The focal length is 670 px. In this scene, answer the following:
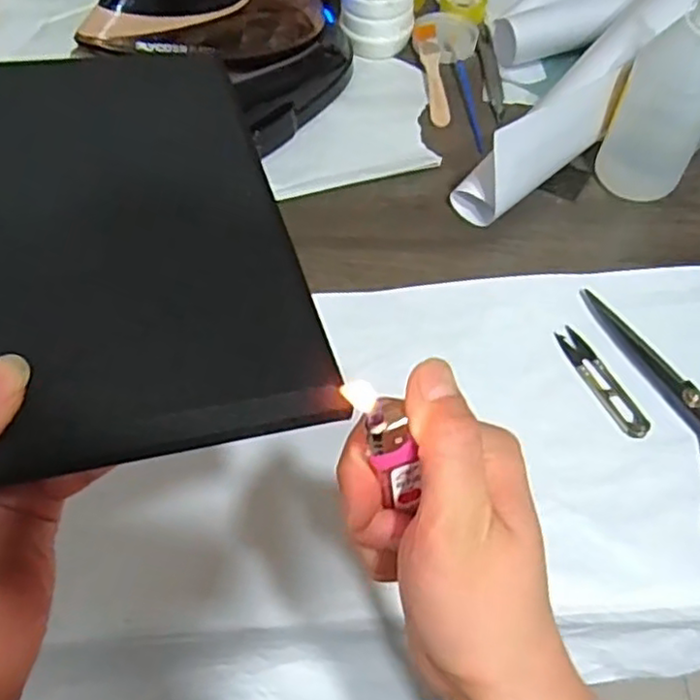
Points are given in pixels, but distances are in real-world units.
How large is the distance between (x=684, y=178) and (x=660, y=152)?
0.083m

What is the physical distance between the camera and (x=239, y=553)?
1.467 ft

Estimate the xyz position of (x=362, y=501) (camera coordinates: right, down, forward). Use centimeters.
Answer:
(0.4, 5.2, 23.1)

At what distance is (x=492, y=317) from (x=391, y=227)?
13.2 cm

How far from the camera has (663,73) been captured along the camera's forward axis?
1.755ft

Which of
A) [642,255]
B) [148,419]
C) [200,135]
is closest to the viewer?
[148,419]

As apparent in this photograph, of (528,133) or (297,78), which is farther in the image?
(297,78)

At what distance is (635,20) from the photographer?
60.5 centimetres

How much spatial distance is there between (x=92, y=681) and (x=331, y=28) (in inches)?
24.41

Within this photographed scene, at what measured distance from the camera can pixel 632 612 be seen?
1.440 ft

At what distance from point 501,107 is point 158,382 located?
0.581 meters

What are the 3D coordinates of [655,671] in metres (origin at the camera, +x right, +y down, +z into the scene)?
(0.219, 0.230, 0.481)

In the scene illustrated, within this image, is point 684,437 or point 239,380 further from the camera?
point 684,437

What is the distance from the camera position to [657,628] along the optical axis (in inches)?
17.56

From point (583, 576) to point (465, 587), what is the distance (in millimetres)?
280

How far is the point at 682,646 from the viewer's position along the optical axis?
46.2cm

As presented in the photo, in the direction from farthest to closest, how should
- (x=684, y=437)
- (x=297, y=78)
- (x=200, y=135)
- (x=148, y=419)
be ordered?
1. (x=297, y=78)
2. (x=684, y=437)
3. (x=200, y=135)
4. (x=148, y=419)

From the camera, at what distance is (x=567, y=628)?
43.8 cm

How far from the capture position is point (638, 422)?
49.3 centimetres

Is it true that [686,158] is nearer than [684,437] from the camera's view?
No

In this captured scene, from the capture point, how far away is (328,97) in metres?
0.691

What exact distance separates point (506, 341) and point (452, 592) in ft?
1.150

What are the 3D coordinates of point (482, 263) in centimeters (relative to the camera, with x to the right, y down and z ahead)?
(11.6, -7.6, 58.7)
